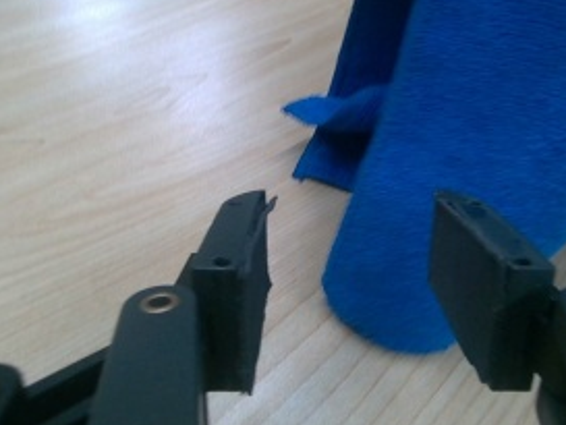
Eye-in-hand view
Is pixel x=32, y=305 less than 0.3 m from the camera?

yes

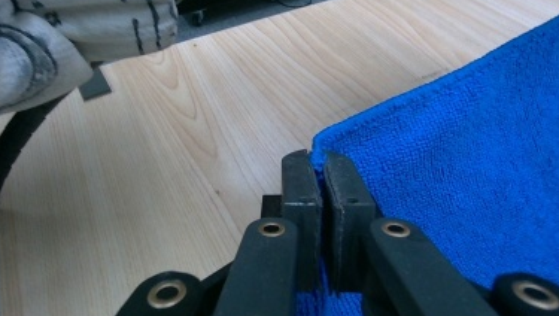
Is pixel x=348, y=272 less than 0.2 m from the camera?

yes

